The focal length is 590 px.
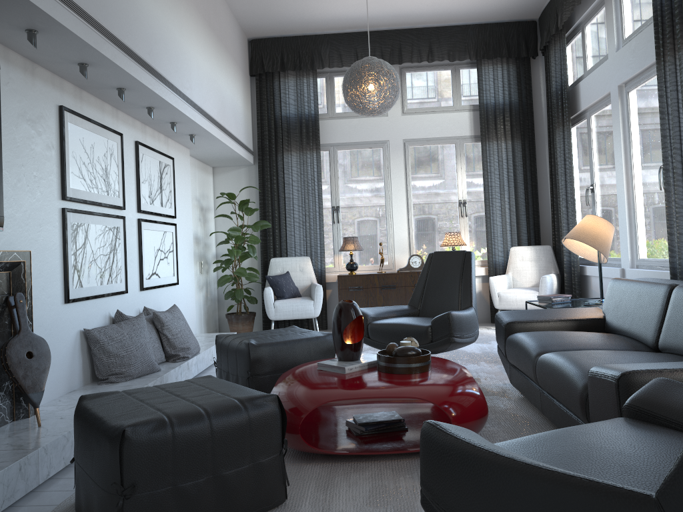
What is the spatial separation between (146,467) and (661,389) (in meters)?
1.45

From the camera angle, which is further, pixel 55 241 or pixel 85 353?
pixel 85 353

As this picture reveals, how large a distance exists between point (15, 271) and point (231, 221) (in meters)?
4.05

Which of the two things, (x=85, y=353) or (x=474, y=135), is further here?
(x=474, y=135)

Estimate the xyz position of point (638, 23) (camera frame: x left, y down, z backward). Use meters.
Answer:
(-2.26, -1.59, -4.49)

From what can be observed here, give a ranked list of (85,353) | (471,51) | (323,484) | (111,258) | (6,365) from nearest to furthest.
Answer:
(323,484), (6,365), (85,353), (111,258), (471,51)

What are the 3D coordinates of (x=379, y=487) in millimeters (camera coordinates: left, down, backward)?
(-135, 896, -2079)

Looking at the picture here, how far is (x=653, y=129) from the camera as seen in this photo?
4.34 metres

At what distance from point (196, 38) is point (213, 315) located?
10.1ft

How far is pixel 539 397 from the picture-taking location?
2.75 meters

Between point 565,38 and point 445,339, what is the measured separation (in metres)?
3.61

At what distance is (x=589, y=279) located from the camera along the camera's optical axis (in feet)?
18.4

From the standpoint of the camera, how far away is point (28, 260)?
109 inches

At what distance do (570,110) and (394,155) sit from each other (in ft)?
6.18

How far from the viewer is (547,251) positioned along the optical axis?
20.1 ft

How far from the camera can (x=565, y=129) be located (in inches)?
227

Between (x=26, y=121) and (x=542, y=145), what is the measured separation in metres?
5.28

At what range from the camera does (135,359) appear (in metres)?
3.51

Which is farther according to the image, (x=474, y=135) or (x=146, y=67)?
(x=474, y=135)

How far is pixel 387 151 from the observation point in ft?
21.9

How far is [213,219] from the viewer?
6694 millimetres

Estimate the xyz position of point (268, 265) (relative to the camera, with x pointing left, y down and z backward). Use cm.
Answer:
(81, 37, -659)

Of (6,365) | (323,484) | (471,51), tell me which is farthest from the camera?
(471,51)
